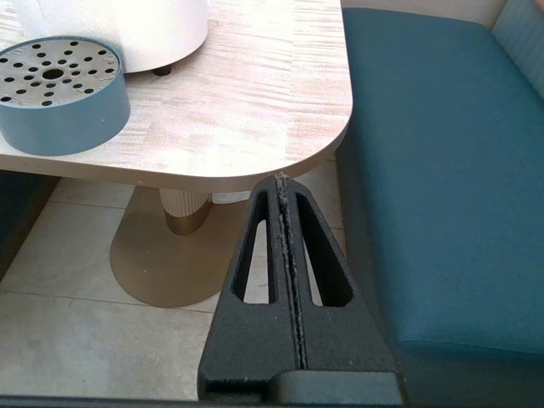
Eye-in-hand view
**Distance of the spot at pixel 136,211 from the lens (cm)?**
Roughly 120.2 centimeters from the viewpoint.

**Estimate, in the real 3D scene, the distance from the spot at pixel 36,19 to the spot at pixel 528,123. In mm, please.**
roughly 1038 millimeters

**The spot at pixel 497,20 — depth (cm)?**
It's 133.8 centimeters away.

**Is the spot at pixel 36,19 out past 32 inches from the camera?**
nope

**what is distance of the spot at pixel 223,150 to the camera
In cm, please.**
Its depth is about 34.6 centimeters.

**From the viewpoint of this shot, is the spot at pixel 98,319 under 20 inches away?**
nope

